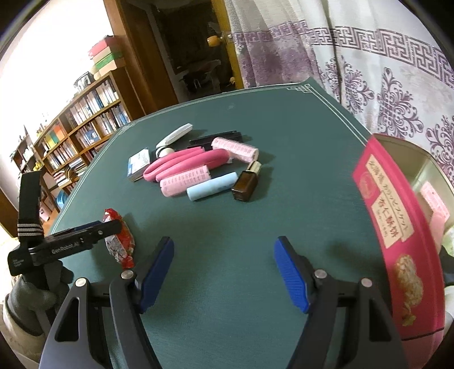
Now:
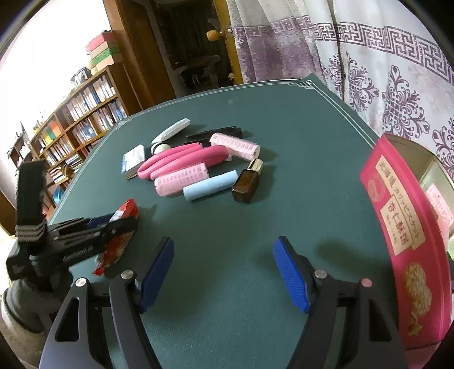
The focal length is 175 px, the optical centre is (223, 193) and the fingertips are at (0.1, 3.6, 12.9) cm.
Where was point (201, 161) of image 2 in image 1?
[203, 164]
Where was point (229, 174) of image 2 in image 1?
[229, 176]
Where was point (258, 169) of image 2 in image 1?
[256, 170]
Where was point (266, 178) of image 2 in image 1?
[264, 179]
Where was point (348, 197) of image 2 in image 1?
[342, 195]
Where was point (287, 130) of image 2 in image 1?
[285, 133]
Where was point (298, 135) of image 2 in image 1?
[294, 138]
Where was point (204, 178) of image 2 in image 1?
[206, 179]
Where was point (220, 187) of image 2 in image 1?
[221, 187]
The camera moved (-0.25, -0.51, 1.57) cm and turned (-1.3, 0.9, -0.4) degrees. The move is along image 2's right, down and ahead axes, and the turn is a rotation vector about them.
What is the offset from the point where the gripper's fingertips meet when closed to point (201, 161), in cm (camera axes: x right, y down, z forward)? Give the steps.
Match in image 1: (203, 164)
Lens distortion: small
With the camera's turn undone = (203, 164) rotated by (1.3, -0.9, 0.4) degrees = (200, 160)
Shift in x = 200 - 201 = -1 px, too small to triangulate
Depth ≈ 22.9 cm
Right of the camera = (x - centre x) · depth / focal length = (201 - 223) · 22.9 / 175 = -2.9 cm
Down from the camera = (y - centre y) · depth / focal length = (161 - 193) · 22.9 / 175 = -4.2 cm
Offset = (right, down, depth) - fingertips = (-2.9, -4.2, 22.9) - (0.1, 3.6, 12.9) = (-3.0, -7.8, 10.0) cm
Would the fingertips close on that exact spot? no
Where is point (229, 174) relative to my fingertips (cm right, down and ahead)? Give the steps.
Match in image 1: (229, 176)
Lens distortion: small
With the camera's turn undone = (229, 176) rotated by (1.3, -0.9, 0.4) degrees = (226, 172)
Shift in x = 226 - 229 = -3 px, too small to triangulate
Depth ≈ 20.9 cm
Right of the camera = (x - centre x) · depth / focal length = (229 - 223) · 20.9 / 175 = 0.7 cm
Down from the camera = (y - centre y) · depth / focal length = (174 - 193) · 20.9 / 175 = -2.3 cm
Offset = (right, down, depth) - fingertips = (0.7, -2.3, 20.9) - (0.1, 3.6, 12.9) = (0.6, -5.9, 8.0) cm
Would the fingertips close on that exact spot? no
